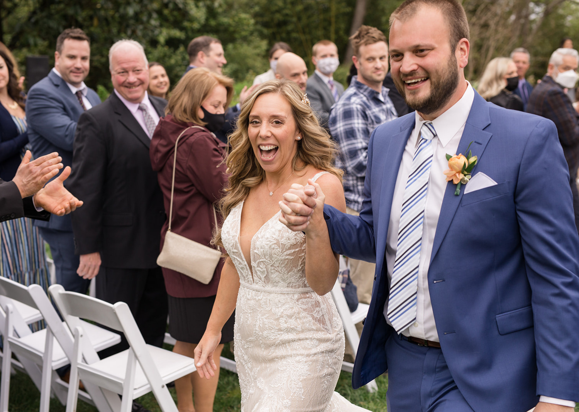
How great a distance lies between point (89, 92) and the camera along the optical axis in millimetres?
5074

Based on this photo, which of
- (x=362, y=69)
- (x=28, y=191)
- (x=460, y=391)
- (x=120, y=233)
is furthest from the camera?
(x=362, y=69)

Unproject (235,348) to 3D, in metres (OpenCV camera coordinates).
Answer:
(-0.28, 0.73, 2.79)

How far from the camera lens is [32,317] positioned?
427 cm

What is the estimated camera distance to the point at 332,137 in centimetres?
487

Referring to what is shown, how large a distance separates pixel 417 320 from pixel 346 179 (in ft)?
9.77

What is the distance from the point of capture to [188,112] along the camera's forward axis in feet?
12.2

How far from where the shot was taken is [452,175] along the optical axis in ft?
5.90

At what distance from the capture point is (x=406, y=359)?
79.1 inches

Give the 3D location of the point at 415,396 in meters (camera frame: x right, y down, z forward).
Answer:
(0.45, 0.68, 1.96)

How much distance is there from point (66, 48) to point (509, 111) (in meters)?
4.06

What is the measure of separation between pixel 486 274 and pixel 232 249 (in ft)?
4.22

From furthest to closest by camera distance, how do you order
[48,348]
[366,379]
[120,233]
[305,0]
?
1. [305,0]
2. [120,233]
3. [48,348]
4. [366,379]

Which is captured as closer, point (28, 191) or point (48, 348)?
point (28, 191)

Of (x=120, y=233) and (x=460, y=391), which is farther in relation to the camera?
(x=120, y=233)

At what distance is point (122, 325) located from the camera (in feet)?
9.40

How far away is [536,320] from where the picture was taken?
1745mm

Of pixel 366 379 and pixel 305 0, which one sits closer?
pixel 366 379

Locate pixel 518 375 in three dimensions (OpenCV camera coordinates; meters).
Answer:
(0.76, 0.56, 1.80)

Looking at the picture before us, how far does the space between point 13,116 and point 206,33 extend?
15592 millimetres

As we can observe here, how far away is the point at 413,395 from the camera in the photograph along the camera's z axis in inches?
77.4

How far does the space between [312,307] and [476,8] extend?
19.5m

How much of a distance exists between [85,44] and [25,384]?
2951mm
